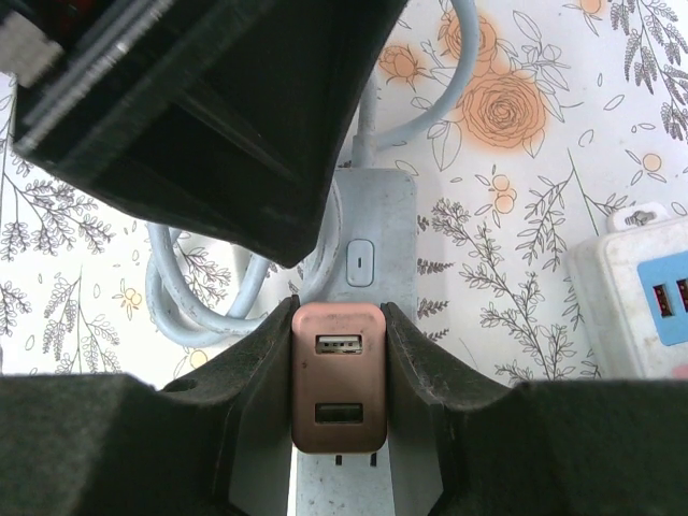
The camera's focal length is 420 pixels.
Input: A rope from the camera is just long enough to reach the plug. Would it reach the grey socket too?
Output: No
Input: Claim one says the plug is the smaller object; claim two says the button seen at (360, 261) is the smaller object. Which is right, claim two or claim one?
Output: Claim two
Input: If objects were handed over in order from the top of the image to the bottom, which of the plug or the button seen at (360, 261) would be handed over last?
Output: The plug
Input: If a point cloud filter discards everything beyond a cutoff distance, which of the plug or the grey socket could survive while the other is cut?
Output: The plug
